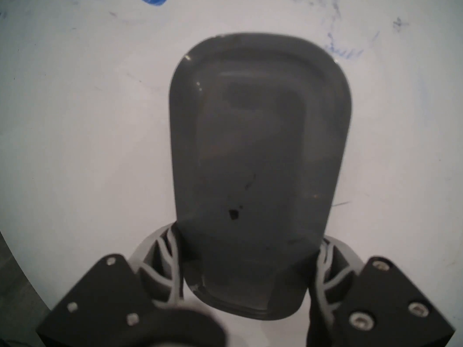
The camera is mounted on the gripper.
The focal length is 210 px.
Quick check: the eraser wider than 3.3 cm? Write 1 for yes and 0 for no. 1
